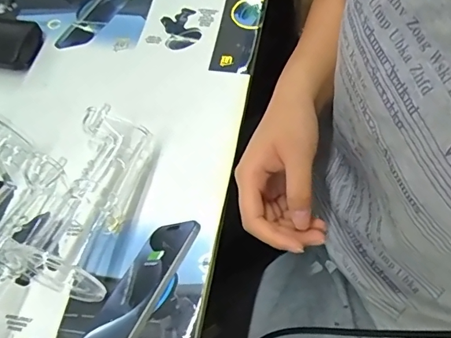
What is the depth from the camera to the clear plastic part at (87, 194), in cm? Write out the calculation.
Edges: (142, 126), (44, 286)
Actual size across the line of sight ≈ 14.2 cm
Size in the image = sqrt((142 - 44)^2 + (286 - 126)^2) = 188 px
Focal length ≈ 440 px
Distance from the camera = focal length * actual size / size in the image = 440 * 14.2 / 188 = 33.2 cm
